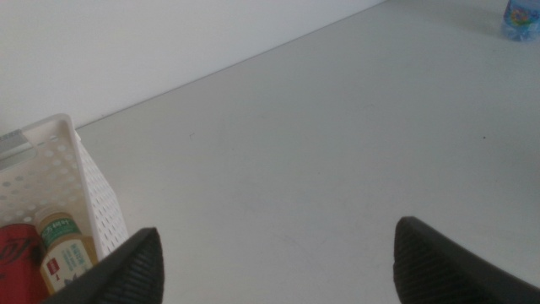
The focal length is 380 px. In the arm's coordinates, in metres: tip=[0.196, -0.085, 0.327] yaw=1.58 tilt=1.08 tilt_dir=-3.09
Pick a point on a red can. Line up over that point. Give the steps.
Red can: pixel (18, 262)
Going straight down, the gripper lands: below the image
Gap right in the image ≈ -0.300 m
Gap up in the image ≈ 0.129 m
Image right, in the arm's axes = (cos(yaw), sin(yaw)) = (cos(1.58), sin(1.58)) = (-0.009, 1.000)
Image up, in the arm's axes = (-sin(yaw), cos(yaw)) = (-1.000, -0.009)
Move = gap right × image right + gap up × image up = -0.300 × (-0.009, 1.000) + 0.129 × (-1.000, -0.009) = (-0.126, -0.301) m
New position = tip + move = (0.196, -0.085) + (-0.126, -0.301) = (0.070, -0.386) m
Distance to move = √((-0.126)² + (-0.301)²) = 0.326 m
Already lined up (within 0.02 m)? 0.326 ≥ 0.02, so no
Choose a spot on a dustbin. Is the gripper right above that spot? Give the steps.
Dustbin: pixel (62, 160)
Going straight down, the gripper lands: below the image
Gap right in the image ≈ -0.273 m
Gap up in the image ≈ 0.243 m
Image right, in the arm's axes = (cos(yaw), sin(yaw)) = (cos(1.58), sin(1.58)) = (-0.009, 1.000)
Image up, in the arm's axes = (-sin(yaw), cos(yaw)) = (-1.000, -0.009)
Move = gap right × image right + gap up × image up = -0.273 × (-0.009, 1.000) + 0.243 × (-1.000, -0.009) = (-0.241, -0.275) m
New position = tip + move = (0.196, -0.085) + (-0.241, -0.275) = (-0.045, -0.360) m
Distance to move = √((-0.241)² + (-0.275)²) = 0.366 m
Lined up (within 0.02 m)? 0.366 ≥ 0.02, so no
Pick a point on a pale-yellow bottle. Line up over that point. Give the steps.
Pale-yellow bottle: pixel (65, 252)
Going straight down, the gripper lands: below the image
Gap right in the image ≈ -0.242 m
Gap up in the image ≈ 0.131 m
Image right, in the arm's axes = (cos(yaw), sin(yaw)) = (cos(1.58), sin(1.58)) = (-0.009, 1.000)
Image up, in the arm's axes = (-sin(yaw), cos(yaw)) = (-1.000, -0.009)
Move = gap right × image right + gap up × image up = -0.242 × (-0.009, 1.000) + 0.131 × (-1.000, -0.009) = (-0.129, -0.243) m
New position = tip + move = (0.196, -0.085) + (-0.129, -0.243) = (0.067, -0.328) m
Distance to move = √((-0.129)² + (-0.243)²) = 0.275 m
Already lined up (within 0.02 m)? 0.275 ≥ 0.02, so no
